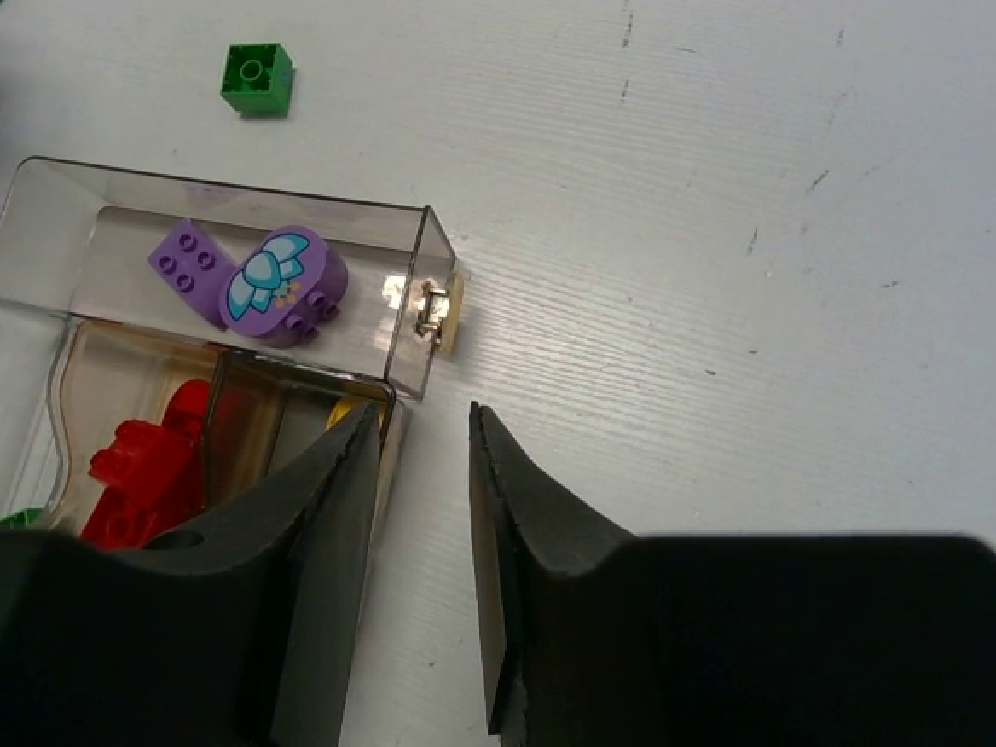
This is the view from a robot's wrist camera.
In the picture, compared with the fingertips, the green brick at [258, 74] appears higher.
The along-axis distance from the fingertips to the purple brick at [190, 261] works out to 18.0 cm.
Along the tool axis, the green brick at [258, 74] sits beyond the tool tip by 28.6 cm.
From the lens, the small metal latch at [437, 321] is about 30.9 cm away.
